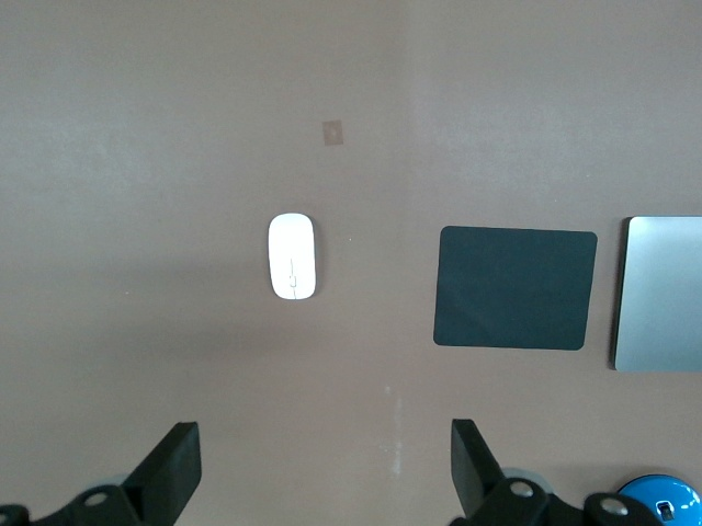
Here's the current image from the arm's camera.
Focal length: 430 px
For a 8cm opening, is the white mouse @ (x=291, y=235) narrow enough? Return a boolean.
True
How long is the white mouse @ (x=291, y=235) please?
11.2cm
